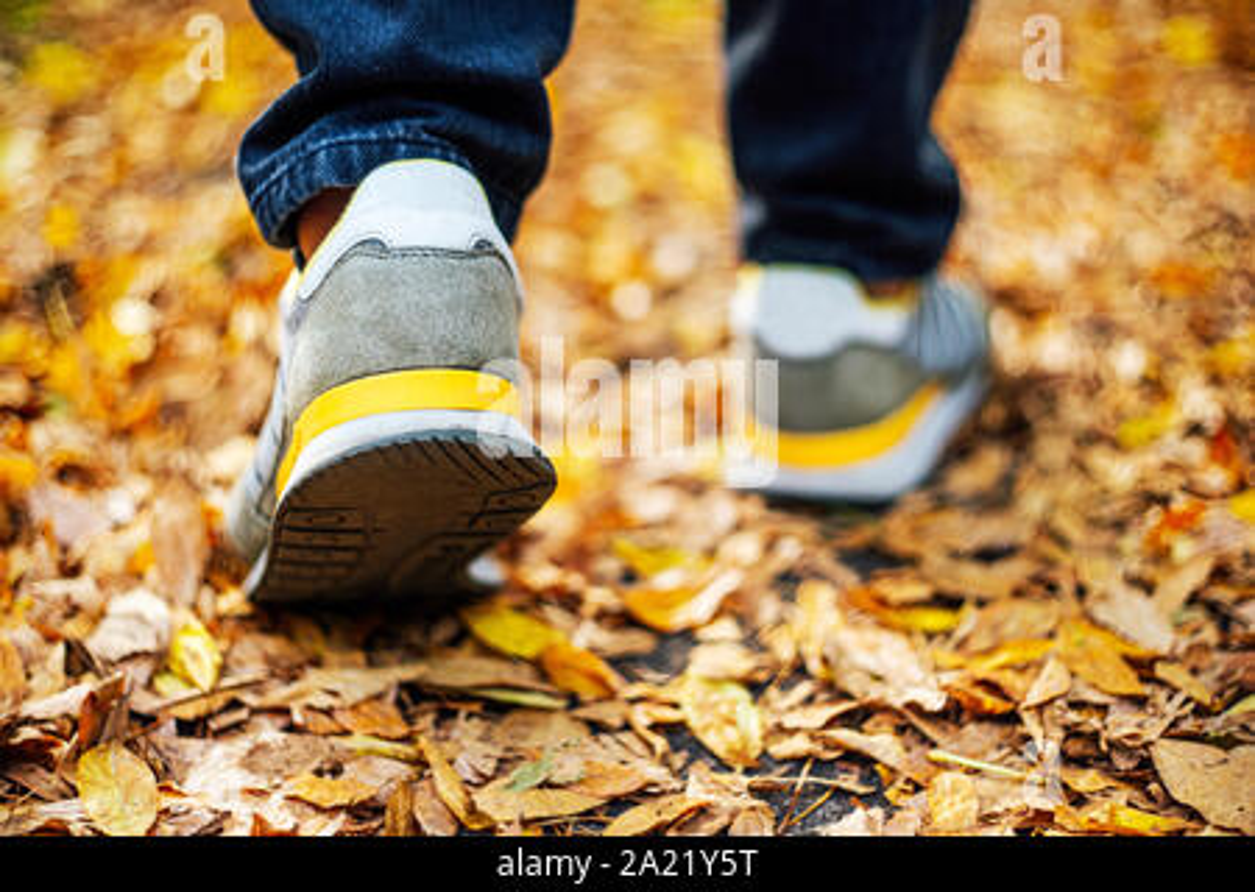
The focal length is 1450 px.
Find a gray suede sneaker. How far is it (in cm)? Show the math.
Pixel: (394, 402)
Edges: (350, 597), (444, 168)
Size in the image = sqrt((444 - 350)**2 + (597 - 168)**2) = 439 px
Actual size ~ 13.1 cm
Distance from the camera = focal length * actual size / size in the image = 1450 * 13.1 / 439 = 43.3 cm
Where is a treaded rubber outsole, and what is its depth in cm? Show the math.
Pixel: (400, 517)
Edges: (249, 575), (550, 464)
Size in the image = sqrt((550 - 249)**2 + (575 - 464)**2) = 321 px
Actual size ~ 9.9 cm
Distance from the camera = focal length * actual size / size in the image = 1450 * 9.9 / 321 = 44.7 cm
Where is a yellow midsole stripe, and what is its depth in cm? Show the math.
Pixel: (397, 402)
Edges: (294, 427), (506, 380)
Size in the image = sqrt((506 - 294)**2 + (427 - 380)**2) = 217 px
Actual size ~ 6.4 cm
Distance from the camera = focal length * actual size / size in the image = 1450 * 6.4 / 217 = 42.8 cm
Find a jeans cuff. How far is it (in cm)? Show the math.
Pixel: (350, 171)
Edges: (244, 185), (520, 199)
Size in the image = sqrt((520 - 244)**2 + (199 - 185)**2) = 276 px
Actual size ~ 8.3 cm
Distance from the camera = focal length * actual size / size in the image = 1450 * 8.3 / 276 = 43.6 cm
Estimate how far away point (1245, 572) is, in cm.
53.4
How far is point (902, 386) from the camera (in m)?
0.64
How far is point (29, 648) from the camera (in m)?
0.48
